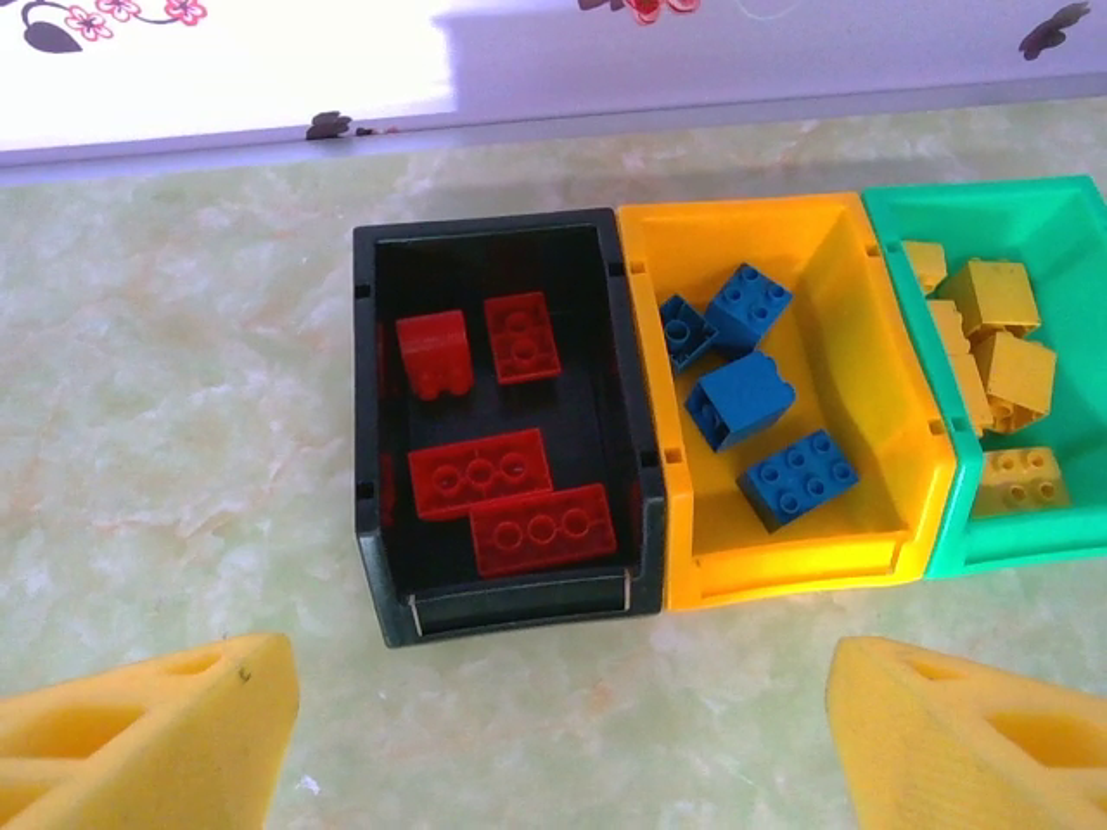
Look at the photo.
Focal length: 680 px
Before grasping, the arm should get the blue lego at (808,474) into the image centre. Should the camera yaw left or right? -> Right.
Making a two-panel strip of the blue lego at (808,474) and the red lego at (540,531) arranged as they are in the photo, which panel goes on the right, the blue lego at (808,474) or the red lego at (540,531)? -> The blue lego.
